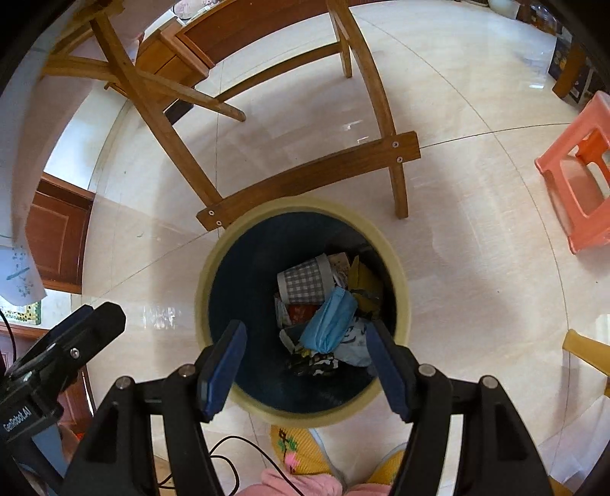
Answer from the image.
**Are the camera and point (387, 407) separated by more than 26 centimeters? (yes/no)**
Yes

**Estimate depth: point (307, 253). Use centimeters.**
Approximately 37.0 centimeters

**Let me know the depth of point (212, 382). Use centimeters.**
Approximately 7.1 centimeters

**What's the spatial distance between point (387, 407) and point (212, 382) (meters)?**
Approximately 0.429 meters

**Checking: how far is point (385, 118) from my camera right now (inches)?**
Approximately 11.3 inches

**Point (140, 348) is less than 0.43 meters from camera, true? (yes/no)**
No

